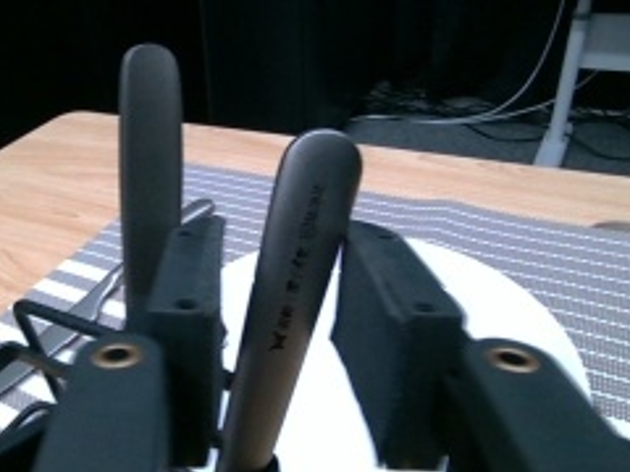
The distance from the camera to the spot at pixel (x=549, y=182) is 44 cm.
The distance between the lens and the smooth metal handle at pixel (x=295, y=295) is 10 cm.
The spot at pixel (x=19, y=213) and the smooth metal handle at pixel (x=295, y=295) are 42 cm apart.
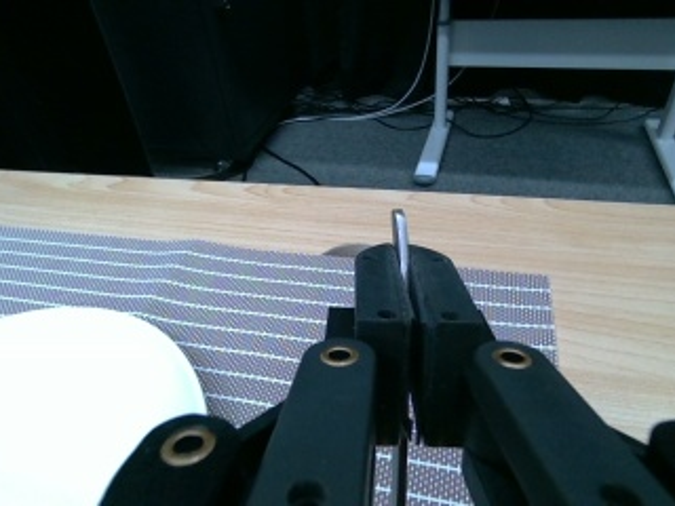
The distance from the camera to the spot at pixel (x=460, y=24) is 144 cm.
The distance between the lens and the spot at pixel (x=266, y=367) is 22 cm.
The spot at pixel (x=169, y=216) and the spot at pixel (x=623, y=342) are 29 cm apart.
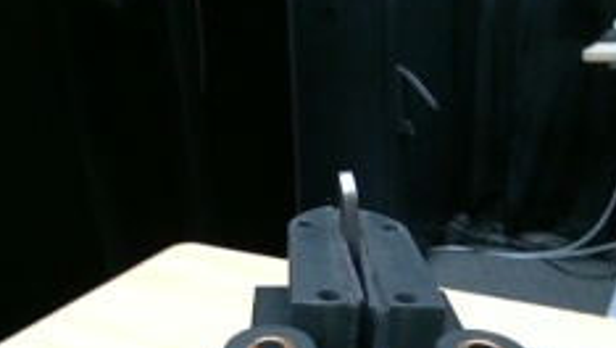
The distance from the camera to the spot at pixel (x=319, y=177) is 167 cm.
The distance between the lens and the spot at pixel (x=569, y=254) is 192 cm.
The spot at pixel (x=75, y=127) and the spot at pixel (x=398, y=151) are 85 cm apart.
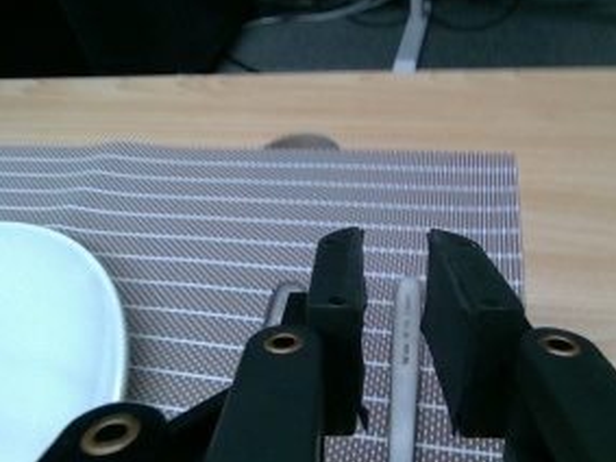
The distance from the camera to the spot at pixel (x=316, y=179) is 23 cm.
The distance between the lens and the spot at pixel (x=345, y=330) is 7 cm.
The spot at pixel (x=508, y=323) and the spot at pixel (x=532, y=20) are 169 cm apart.
